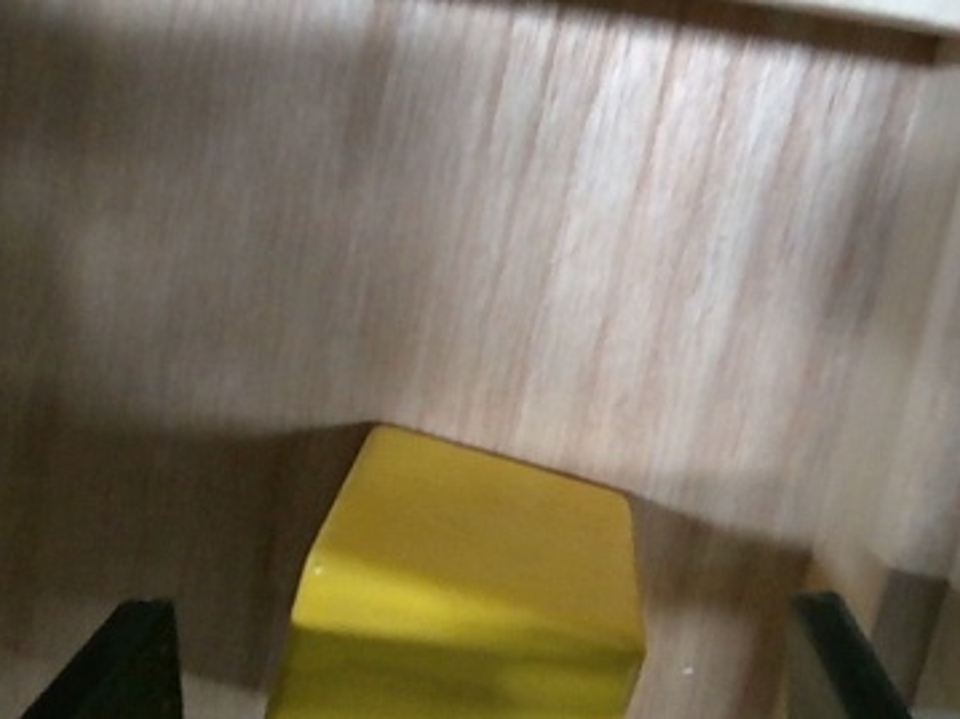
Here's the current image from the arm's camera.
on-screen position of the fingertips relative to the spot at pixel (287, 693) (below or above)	above
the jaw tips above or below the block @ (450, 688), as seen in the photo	above
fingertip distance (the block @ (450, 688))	2.3 centimeters
